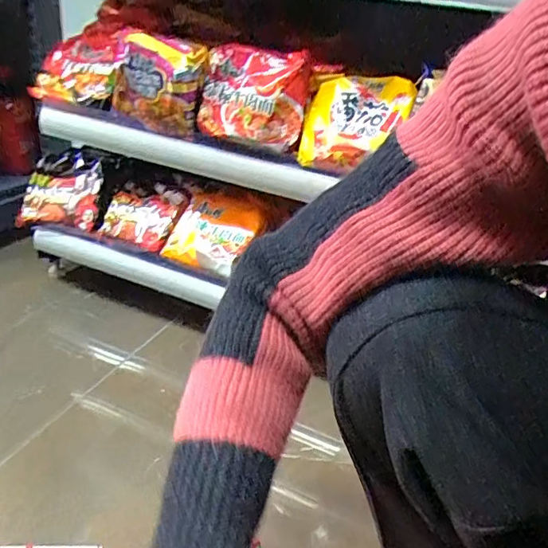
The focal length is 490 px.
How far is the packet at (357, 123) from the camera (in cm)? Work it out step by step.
Opposite edges: (304, 117), (408, 116)
Actual size ~ 13.4 cm
Size in pixels = sqrt((408 - 304)**2 + (117 - 116)**2) = 104 px
Depth = focal length * actual size / size in pixels = 490 * 13.4 / 104 = 63.1 cm
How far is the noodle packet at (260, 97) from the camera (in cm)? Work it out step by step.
Opposite edges: (204, 84), (307, 104)
Actual size ~ 14.3 cm
Size in pixels = sqrt((307 - 204)**2 + (104 - 84)**2) = 105 px
Depth = focal length * actual size / size in pixels = 490 * 14.3 / 105 = 66.7 cm
